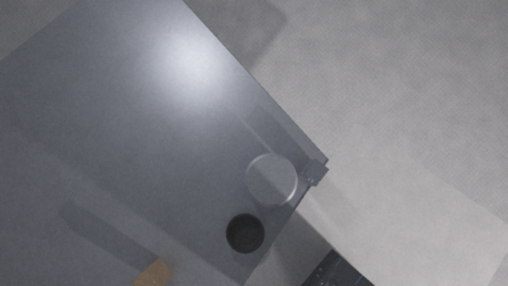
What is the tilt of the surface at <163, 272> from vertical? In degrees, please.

approximately 0 deg

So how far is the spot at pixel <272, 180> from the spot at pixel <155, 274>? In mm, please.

approximately 228 millimeters

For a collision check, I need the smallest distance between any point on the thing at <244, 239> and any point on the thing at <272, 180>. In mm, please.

approximately 25 millimeters

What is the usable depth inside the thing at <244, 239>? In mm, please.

approximately 16 millimeters

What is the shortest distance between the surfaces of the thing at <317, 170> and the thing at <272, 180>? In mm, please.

approximately 15 millimeters

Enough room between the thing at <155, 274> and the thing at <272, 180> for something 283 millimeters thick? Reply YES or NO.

NO

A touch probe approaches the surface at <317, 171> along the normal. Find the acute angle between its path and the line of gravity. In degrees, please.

approximately 0 deg

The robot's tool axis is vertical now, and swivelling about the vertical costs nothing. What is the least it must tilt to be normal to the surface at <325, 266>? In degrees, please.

approximately 90 deg

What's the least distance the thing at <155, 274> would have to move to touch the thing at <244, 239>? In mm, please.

approximately 105 millimeters

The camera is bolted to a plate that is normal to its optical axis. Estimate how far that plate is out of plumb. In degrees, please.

approximately 83 deg

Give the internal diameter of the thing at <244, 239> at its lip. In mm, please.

approximately 58 millimeters

